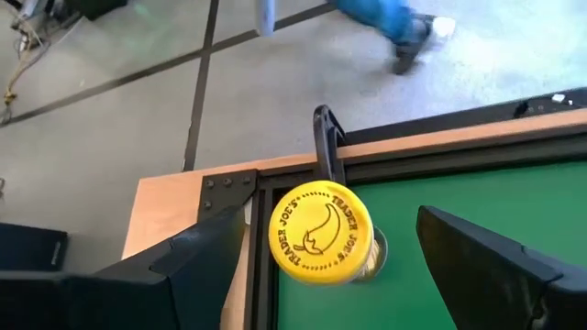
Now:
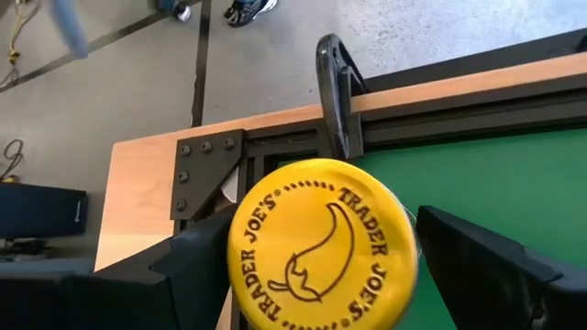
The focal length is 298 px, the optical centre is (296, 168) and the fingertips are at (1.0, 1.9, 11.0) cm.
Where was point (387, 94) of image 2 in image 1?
[363, 146]
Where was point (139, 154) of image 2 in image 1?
[164, 188]
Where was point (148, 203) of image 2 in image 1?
[169, 227]
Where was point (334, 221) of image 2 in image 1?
[329, 213]
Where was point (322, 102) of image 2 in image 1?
[316, 150]
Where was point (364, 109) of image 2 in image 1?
[346, 156]
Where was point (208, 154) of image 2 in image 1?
[229, 187]
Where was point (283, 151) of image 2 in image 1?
[287, 185]
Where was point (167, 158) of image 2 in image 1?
[190, 190]
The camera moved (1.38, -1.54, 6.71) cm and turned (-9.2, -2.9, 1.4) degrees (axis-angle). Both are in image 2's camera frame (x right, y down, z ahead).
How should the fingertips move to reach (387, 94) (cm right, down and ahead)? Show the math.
Match in image 1: (363, 146)
Lens distortion: small
Corrected for the turn = (363, 146) rotated by (9.2, 2.9, -1.4) degrees = (380, 94)
Shift in x = 380 - 387 = -7 px, too small to triangulate
Estimated depth ≈ 17.0 cm
Right of the camera = (x - centre x) × depth / focal length = (387 - 296) × 17.0 / 298 = 5.2 cm
Down from the camera = (y - centre y) × depth / focal length = (94 - 168) × 17.0 / 298 = -4.2 cm
From the fingertips = (right, down, depth) - fingertips = (5.2, -4.2, 17.0) - (1.0, 1.9, 11.0) = (4.2, -6.1, 6.0) cm
Would the fingertips close on that exact spot? no
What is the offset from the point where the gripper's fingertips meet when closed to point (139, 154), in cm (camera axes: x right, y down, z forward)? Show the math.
Match in image 1: (164, 188)
Lens distortion: small
Corrected for the turn = (164, 188) rotated by (9.2, 2.9, -1.4) degrees = (181, 143)
Shift in x = 181 - 139 = 42 px
Pixels from centre = 181 - 296 = -115 px
Depth = (focal length × move right - pixels from centre × move ahead) / shift = (298 × 1.38 - (-115) × 6.71) / 42 = (411.24 - (-771.65)) / 42 = 1182.89 / 42 = 28.2 cm
Right of the camera = (x - centre x) × depth / focal length = (139 - 296) × 28.2 / 298 = -14.9 cm
Down from the camera = (y - centre y) × depth / focal length = (154 - 168) × 28.2 / 298 = -1.3 cm
From the fingertips = (right, down, depth) - fingertips = (-14.9, -1.3, 28.2) - (1.0, 1.9, 11.0) = (-15.9, -3.2, 17.2) cm
Would the fingertips close on that exact spot? no
